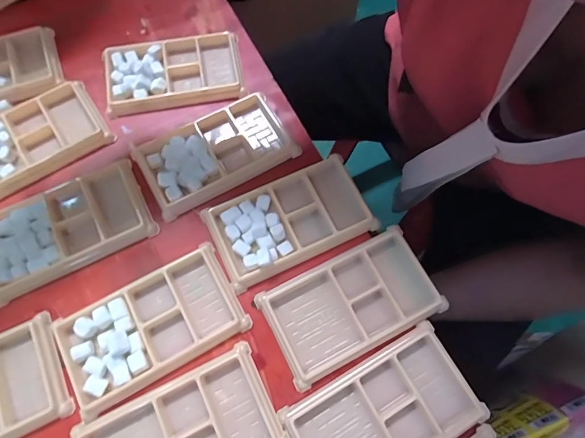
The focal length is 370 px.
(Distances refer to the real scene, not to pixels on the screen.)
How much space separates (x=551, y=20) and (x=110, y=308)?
33.9 centimetres

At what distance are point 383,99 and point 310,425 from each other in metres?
0.40

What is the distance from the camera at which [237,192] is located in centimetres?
33.4

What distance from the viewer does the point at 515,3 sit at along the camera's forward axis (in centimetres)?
20.5

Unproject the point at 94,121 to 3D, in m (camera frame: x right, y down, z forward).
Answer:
(-0.201, -0.099, 0.377)

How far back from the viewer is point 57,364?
0.28 m

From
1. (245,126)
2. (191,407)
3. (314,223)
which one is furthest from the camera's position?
(245,126)

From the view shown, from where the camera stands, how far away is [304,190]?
342 millimetres

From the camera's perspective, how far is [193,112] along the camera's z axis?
14.63 inches

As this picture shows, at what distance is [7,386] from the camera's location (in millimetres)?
276

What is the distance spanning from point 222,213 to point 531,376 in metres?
0.45

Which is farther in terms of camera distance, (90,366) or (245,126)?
(245,126)

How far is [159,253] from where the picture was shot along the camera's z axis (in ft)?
1.04

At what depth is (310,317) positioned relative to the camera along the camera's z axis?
0.992 ft

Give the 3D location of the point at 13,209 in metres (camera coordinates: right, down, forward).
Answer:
(-0.236, -0.008, 0.315)

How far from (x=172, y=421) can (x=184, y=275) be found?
0.356ft

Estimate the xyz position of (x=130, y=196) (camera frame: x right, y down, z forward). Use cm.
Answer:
(-14.4, -2.0, 33.0)

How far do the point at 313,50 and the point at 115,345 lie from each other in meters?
0.43

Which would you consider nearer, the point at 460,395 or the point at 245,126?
the point at 460,395

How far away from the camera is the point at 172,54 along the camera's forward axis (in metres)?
0.39

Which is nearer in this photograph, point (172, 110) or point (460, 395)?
point (460, 395)

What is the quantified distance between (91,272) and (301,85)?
34.6cm

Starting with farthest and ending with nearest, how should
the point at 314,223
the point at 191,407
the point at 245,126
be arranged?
1. the point at 245,126
2. the point at 314,223
3. the point at 191,407
